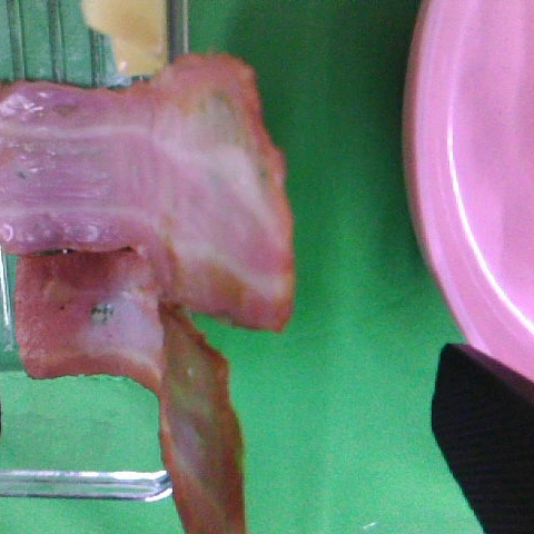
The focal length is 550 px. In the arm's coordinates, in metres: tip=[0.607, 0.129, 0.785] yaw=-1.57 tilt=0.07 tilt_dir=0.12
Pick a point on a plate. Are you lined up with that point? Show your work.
Plate: pixel (486, 183)
Spot straight below the gripper: (215, 386)
Offset right in the picture: about 0.076 m
Offset up in the picture: about 0.038 m
Picture right, in the arm's axes = (cos(yaw), sin(yaw)) = (cos(-1.57), sin(-1.57)) = (0.001, -1.000)
Picture up, in the arm's axes = (-sin(yaw), cos(yaw)) = (1.000, 0.001)
Move = offset right * picture right + offset up * picture up = 0.076 * (0.001, -1.000) + 0.038 * (1.000, 0.001) = (0.038, -0.076) m
New position = tip + move = (0.607, 0.129) + (0.038, -0.076) = (0.645, 0.053) m
Length of the move = sqrt(0.038^2 + (-0.076)^2) = 0.085 m
Lined up (within 0.02 m)? 0.085 >= 0.02, so no
